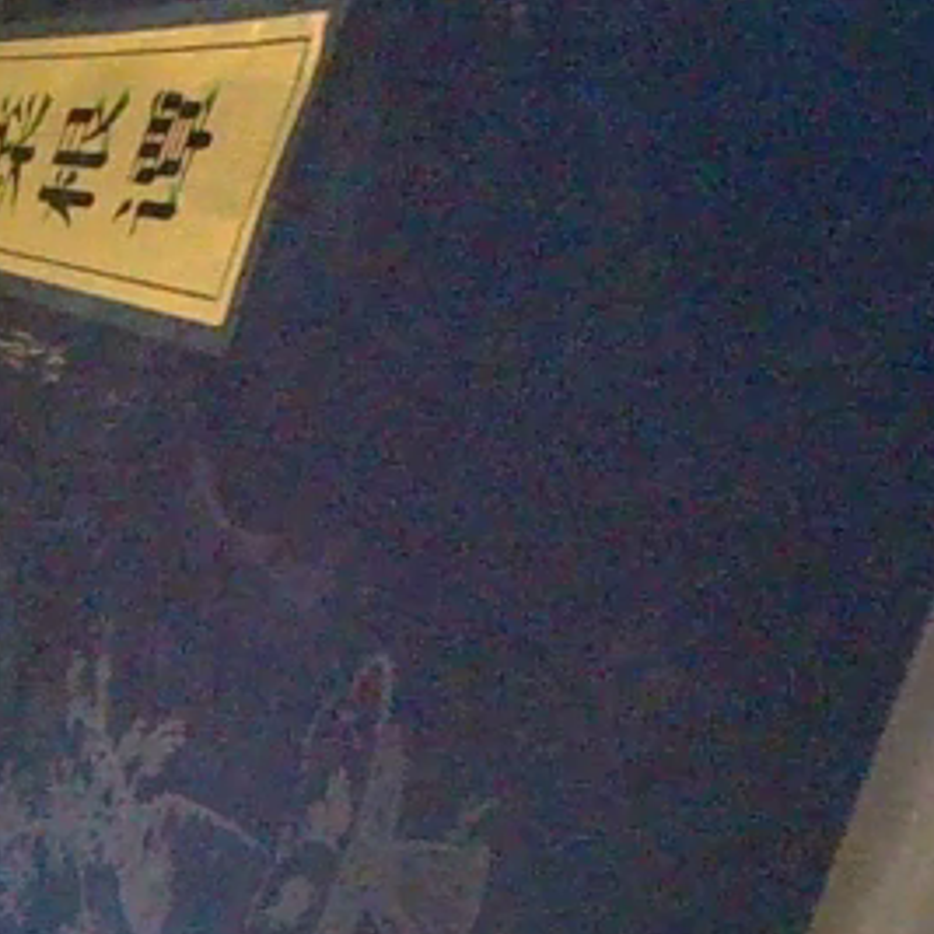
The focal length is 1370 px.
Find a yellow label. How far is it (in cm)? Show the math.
Position in the image: (110, 159)
Endpoints: (79, 293), (150, 29)
Size in pixels = sqrt((150 - 79)**2 + (293 - 29)**2) = 273 px
Actual size ~ 3.4 cm
Depth = focal length * actual size / size in pixels = 1370 * 3.4 / 273 = 17.1 cm
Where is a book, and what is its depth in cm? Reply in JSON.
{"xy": [421, 613], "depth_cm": 10.4}
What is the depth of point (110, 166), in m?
0.16
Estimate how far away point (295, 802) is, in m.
0.11
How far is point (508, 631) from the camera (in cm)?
9.6
